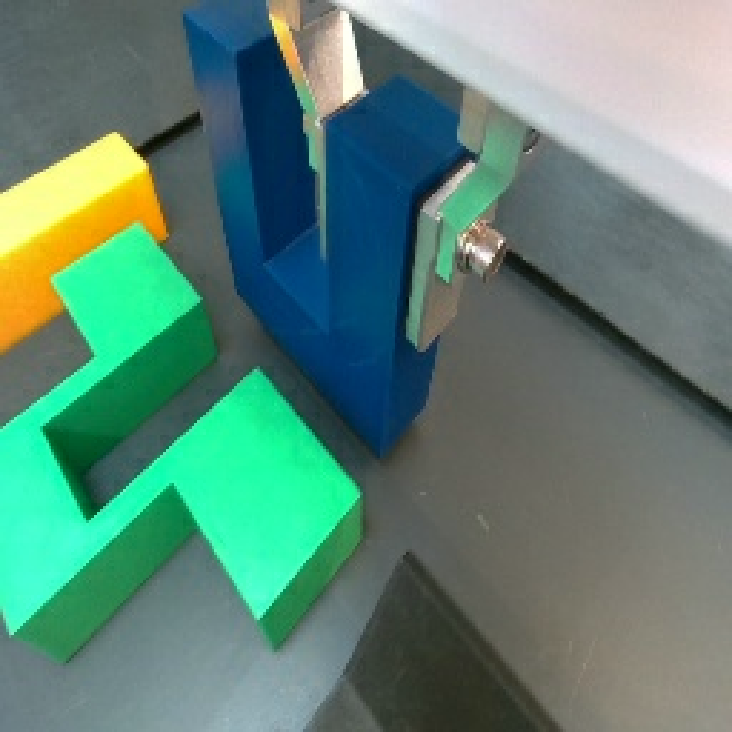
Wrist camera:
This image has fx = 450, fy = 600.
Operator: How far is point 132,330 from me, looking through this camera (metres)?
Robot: 0.19
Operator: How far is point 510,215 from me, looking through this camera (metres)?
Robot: 0.24
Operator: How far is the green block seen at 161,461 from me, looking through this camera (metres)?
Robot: 0.16
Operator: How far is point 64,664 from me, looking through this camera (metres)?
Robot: 0.16
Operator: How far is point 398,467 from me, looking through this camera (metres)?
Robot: 0.19
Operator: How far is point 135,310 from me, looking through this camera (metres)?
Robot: 0.20
